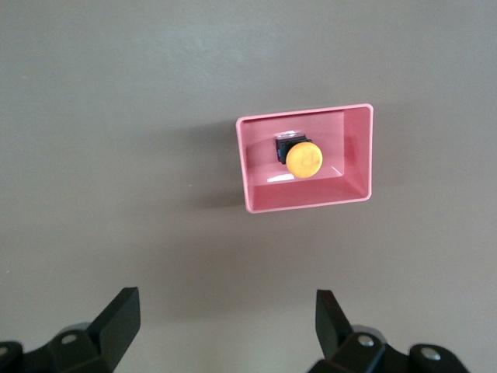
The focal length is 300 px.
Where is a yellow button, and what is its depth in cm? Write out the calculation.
Location: (304, 157)
Edges: (286, 160), (321, 160)
Size in the image = 321 - 286 = 35 px
Actual size ≈ 3.8 cm
Depth = focal length × actual size / size in the image = 300 × 3.8 / 35 = 32.6 cm
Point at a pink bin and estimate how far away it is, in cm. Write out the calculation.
Location: (340, 130)
Edges: (303, 111), (313, 206)
Size in the image = √((313 - 303)² + (206 - 111)²) = 96 px
Actual size ≈ 11.9 cm
Depth = focal length × actual size / size in the image = 300 × 11.9 / 96 = 37.2 cm
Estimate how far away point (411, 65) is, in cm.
36.6
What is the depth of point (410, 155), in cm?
40.3
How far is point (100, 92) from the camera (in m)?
0.363
